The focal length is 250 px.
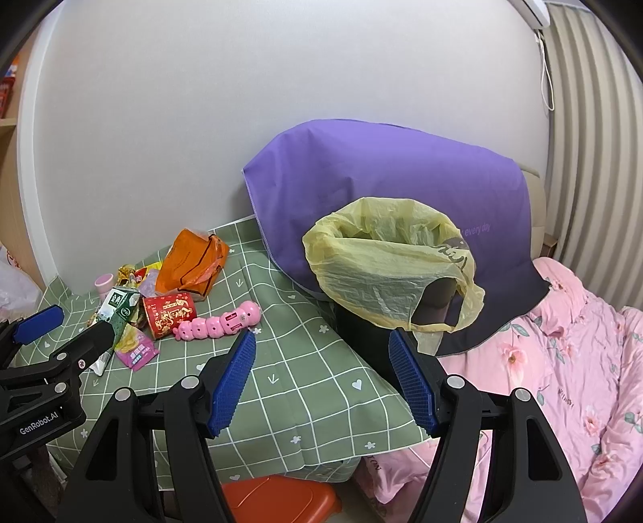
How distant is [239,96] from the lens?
1.309ft

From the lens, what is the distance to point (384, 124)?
1.728ft

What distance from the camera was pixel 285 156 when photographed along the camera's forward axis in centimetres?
44.9

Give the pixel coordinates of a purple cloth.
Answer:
(382, 181)

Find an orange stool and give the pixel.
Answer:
(277, 499)

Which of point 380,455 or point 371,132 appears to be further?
point 371,132

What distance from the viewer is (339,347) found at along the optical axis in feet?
1.084

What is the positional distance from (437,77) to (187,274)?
0.860 meters

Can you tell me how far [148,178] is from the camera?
1.297 ft

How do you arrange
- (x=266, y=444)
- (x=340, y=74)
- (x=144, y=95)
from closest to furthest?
(x=266, y=444) → (x=144, y=95) → (x=340, y=74)

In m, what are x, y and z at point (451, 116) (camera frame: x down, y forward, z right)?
(-0.494, 0.614, 0.419)

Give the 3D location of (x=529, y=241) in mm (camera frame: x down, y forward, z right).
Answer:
(-119, 796, 905)

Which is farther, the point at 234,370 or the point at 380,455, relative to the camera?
the point at 380,455

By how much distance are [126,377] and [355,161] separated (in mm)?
545

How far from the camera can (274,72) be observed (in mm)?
399

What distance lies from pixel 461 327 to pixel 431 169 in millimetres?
397

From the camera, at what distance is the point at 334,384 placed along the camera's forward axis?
28.2 cm

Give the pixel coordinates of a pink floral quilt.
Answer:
[563, 362]

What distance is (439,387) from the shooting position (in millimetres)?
72

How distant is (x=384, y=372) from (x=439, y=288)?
0.518ft
